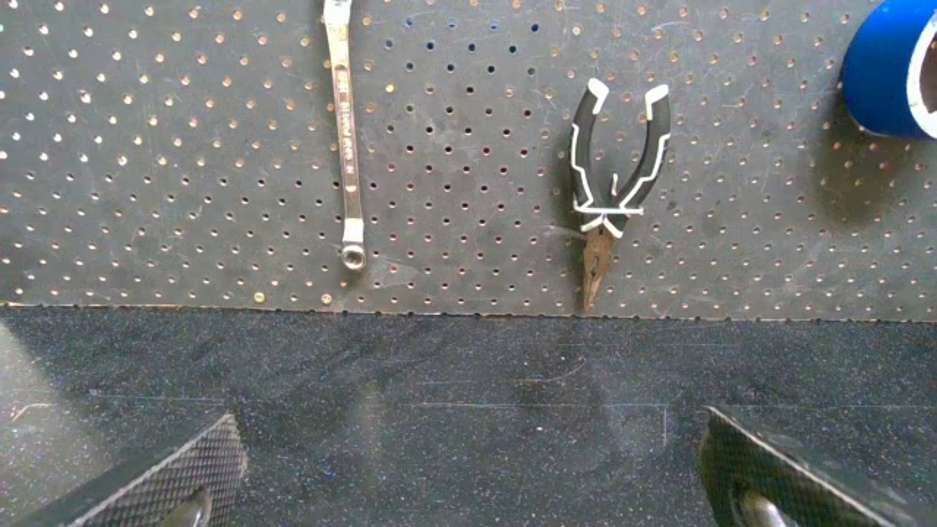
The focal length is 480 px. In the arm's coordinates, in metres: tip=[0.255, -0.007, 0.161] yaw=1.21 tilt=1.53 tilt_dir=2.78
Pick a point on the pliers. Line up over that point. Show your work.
Pliers: at (606, 199)
Spot straight below the gripper: below the image
Gap right in the image ≈ 0.091 m
Gap up in the image ≈ 0.259 m
Image right, in the arm's axes = (cos(yaw), sin(yaw)) = (cos(1.21), sin(1.21)) = (0.353, 0.936)
Image up, in the arm's axes = (-sin(yaw), cos(yaw)) = (-0.936, 0.353)
Move = gap right × image right + gap up × image up = 0.091 × (0.353, 0.936) + 0.259 × (-0.936, 0.353) = (-0.210, 0.177) m
Target = tip + move = (0.255, -0.007) + (-0.210, 0.177) = (0.045, 0.170) m
Distance to move = √((-0.210)² + 0.177²) = 0.275 m
Already lined up (within 0.02 m)? 0.275 ≥ 0.02, so no
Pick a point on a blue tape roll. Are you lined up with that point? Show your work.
Blue tape roll: at (886, 56)
Spot straight below the gripper: below the image
Gap right in the image ≈ 0.234 m
Gap up in the image ≈ 0.255 m
Image right, in the arm's axes = (cos(yaw), sin(yaw)) = (cos(1.21), sin(1.21)) = (0.353, 0.936)
Image up, in the arm's axes = (-sin(yaw), cos(yaw)) = (-0.936, 0.353)
Move = gap right × image right + gap up × image up = 0.234 × (0.353, 0.936) + 0.255 × (-0.936, 0.353) = (-0.156, 0.309) m
Target = tip + move = (0.255, -0.007) + (-0.156, 0.309) = (0.099, 0.302) m
Distance to move = √((-0.156)² + 0.309²) = 0.346 m
Lined up (within 0.02 m)? 0.346 ≥ 0.02, so no
